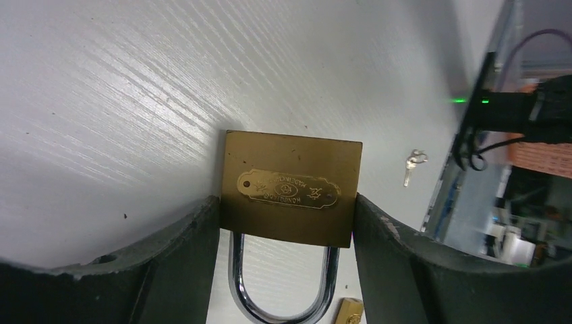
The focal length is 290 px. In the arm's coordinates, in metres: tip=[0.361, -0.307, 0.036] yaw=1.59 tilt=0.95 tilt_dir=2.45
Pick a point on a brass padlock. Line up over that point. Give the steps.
Brass padlock: pixel (291, 175)
Where the gripper would land: (286, 199)
Offset right in the picture ≈ -0.004 m
Offset up in the picture ≈ 0.015 m
Picture right, in the arm's axes = (cos(yaw), sin(yaw)) = (cos(1.59), sin(1.59)) = (-0.019, 1.000)
Picture up, in the arm's axes = (-sin(yaw), cos(yaw)) = (-1.000, -0.019)
Move = offset right × picture right + offset up × picture up = -0.004 × (-0.019, 1.000) + 0.015 × (-1.000, -0.019) = (-0.015, -0.004) m
New position = tip + move = (0.361, -0.307) + (-0.015, -0.004) = (0.346, -0.311) m
Distance to move = √((-0.015)² + (-0.004)²) = 0.016 m
Lined up to begin with (within 0.02 m)? 0.016 < 0.02, so yes
